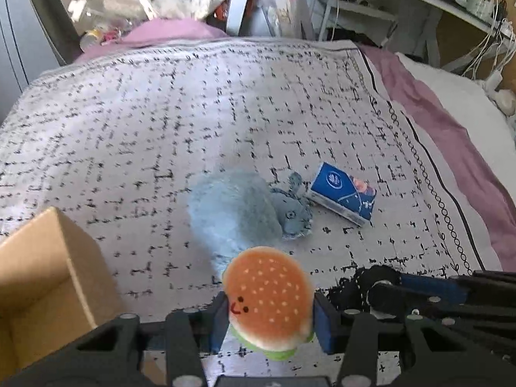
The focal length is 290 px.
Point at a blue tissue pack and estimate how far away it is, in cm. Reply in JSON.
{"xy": [344, 194], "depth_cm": 29.5}
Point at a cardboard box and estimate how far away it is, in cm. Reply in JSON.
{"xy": [44, 287], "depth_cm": 21.8}
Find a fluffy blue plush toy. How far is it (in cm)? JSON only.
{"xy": [235, 212], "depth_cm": 21.0}
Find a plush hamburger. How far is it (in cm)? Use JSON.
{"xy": [269, 292], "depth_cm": 13.8}
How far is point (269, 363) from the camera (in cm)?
22.5
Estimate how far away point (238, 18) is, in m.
0.627
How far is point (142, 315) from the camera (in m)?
0.236
